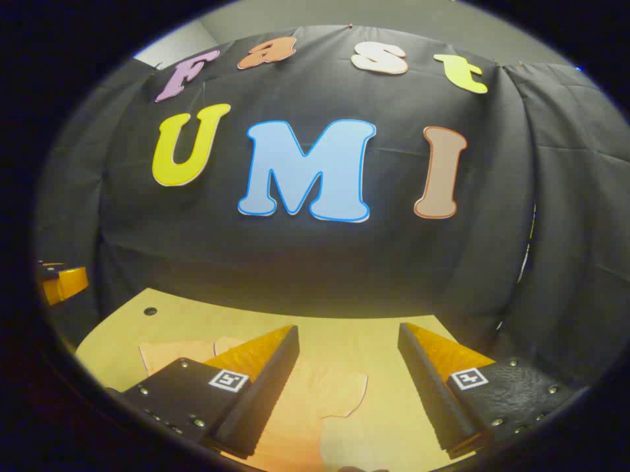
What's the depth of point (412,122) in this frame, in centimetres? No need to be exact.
Point (412,122) sits about 53 centimetres away.
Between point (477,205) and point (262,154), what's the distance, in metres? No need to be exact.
Around 0.71 metres, point to point.
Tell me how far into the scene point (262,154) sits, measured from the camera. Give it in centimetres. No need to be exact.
The depth is 56 centimetres.
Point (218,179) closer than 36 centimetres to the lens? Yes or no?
no
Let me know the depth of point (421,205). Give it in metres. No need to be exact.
It's about 0.56 metres away.
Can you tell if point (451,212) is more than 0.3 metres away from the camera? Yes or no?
yes
